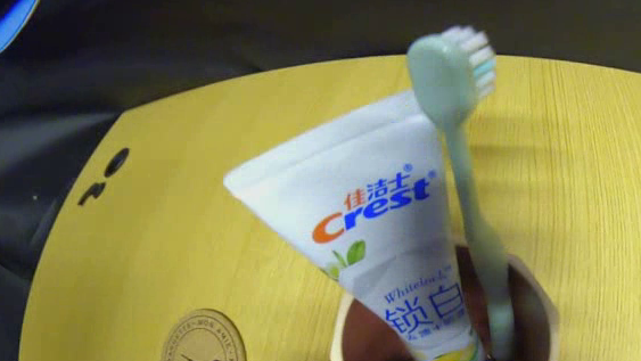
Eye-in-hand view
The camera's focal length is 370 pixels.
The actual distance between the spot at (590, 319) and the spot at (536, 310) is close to 10.5 cm.
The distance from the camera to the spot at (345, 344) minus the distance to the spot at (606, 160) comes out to -9.6 cm.
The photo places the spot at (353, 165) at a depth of 8.2 cm.
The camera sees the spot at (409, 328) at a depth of 10.1 cm.
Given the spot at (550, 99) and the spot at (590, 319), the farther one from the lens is the spot at (550, 99).
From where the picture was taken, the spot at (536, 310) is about 10.1 cm away.
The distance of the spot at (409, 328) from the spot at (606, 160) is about 23.1 cm.
